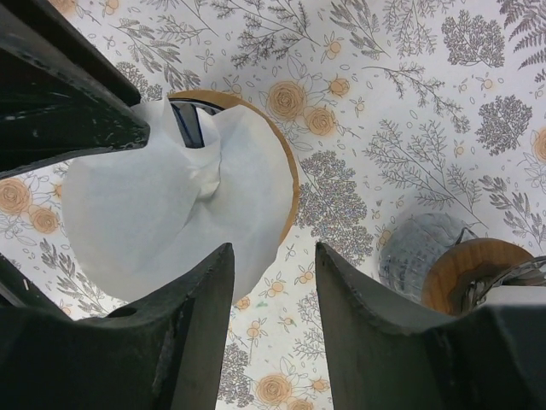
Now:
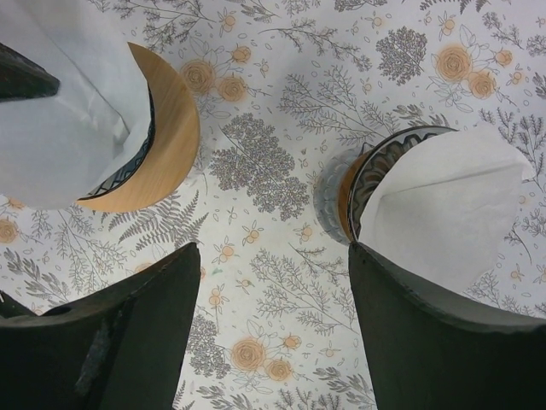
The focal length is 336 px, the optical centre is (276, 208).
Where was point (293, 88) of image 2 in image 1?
[384, 135]
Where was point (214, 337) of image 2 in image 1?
[244, 368]
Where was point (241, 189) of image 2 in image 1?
[305, 227]
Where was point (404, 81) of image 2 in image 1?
[498, 152]
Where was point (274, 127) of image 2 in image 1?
[354, 171]
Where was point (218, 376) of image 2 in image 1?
[240, 404]
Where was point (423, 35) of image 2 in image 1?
[530, 108]
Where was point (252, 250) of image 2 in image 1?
[303, 291]
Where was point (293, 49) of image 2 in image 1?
[394, 93]
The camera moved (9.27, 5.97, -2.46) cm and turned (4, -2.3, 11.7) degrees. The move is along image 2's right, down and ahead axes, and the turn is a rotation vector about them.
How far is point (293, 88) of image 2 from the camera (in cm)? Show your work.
Same point in image 1: (384, 135)
Lens distortion: small
Without the rotation = (384, 135) rotated by (-4, 2.3, -11.7) degrees = (383, 137)
Disparity in x = 383 - 293 = 90 px
Pixels from centre = 383 - 276 = 107 px
Depth = (focal length * move right - pixels from centre * move ahead) / disparity = (336 * 9.27 - 107 * (-2.46)) / 90 = (3114.72 - (-263.22)) / 90 = 3377.94 / 90 = 37.5 cm
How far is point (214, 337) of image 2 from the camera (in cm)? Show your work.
Same point in image 1: (244, 368)
Lens distortion: small
Without the rotation = (244, 368) rotated by (-4, 2.3, -11.7) degrees = (293, 399)
Disparity in x = 293 - 214 = 79 px
Pixels from centre = 293 - 276 = 17 px
Depth = (focal length * move right - pixels from centre * move ahead) / disparity = (336 * 9.27 - 17 * (-2.46)) / 79 = (3114.72 - (-41.82)) / 79 = 3156.54 / 79 = 40.0 cm
